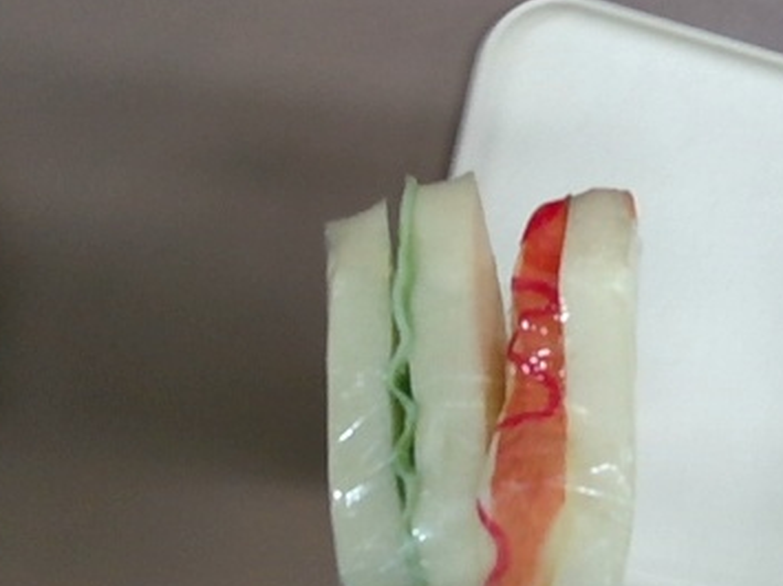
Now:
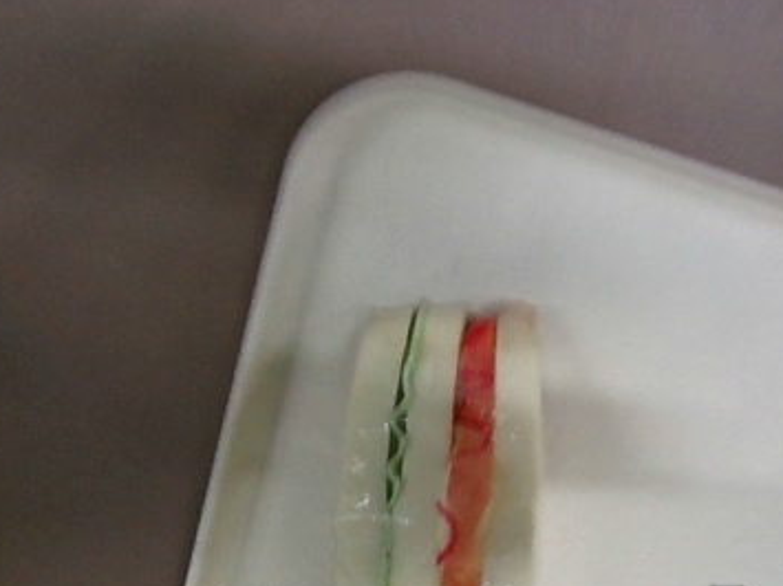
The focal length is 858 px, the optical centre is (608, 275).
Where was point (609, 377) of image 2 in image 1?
[687, 207]
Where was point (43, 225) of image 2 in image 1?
[319, 118]
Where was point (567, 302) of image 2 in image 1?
[658, 156]
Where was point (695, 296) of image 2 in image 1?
[743, 148]
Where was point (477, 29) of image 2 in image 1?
out of view
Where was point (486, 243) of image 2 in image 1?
[604, 117]
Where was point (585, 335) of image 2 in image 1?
[670, 178]
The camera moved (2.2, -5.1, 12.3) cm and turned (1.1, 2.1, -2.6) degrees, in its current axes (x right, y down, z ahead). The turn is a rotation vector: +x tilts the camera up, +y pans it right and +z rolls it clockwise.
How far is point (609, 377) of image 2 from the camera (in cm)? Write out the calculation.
Match in image 1: (687, 207)
Lens distortion: small
Corrected for the turn = (687, 207) rotated by (-1.1, -2.1, 2.6) degrees = (658, 227)
Shift in y = 227 - 377 = -150 px
Pixels from centre = 227 - 275 = -48 px
Depth = (focal length × move down - pixels from centre × move ahead) / shift = (858 × (-5.1) - (-48) × 12.3) / (-150) = (-4375.8 - (-590.4)) / (-150) = -3785.4 / (-150) = 25.2 cm
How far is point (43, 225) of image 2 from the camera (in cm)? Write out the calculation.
Match in image 1: (319, 118)
Lens distortion: small
Corrected for the turn = (319, 118) rotated by (-1.1, -2.1, 2.6) degrees = (292, 119)
Shift in x = 292 - 43 = 249 px
Pixels from centre = 292 - 608 = -316 px
Depth = (focal length × move right - pixels from centre × move ahead) / shift = (858 × 2.2 - (-316) × 12.3) / 249 = (1887.6 - (-3886.8)) / 249 = 5774.4 / 249 = 23.2 cm
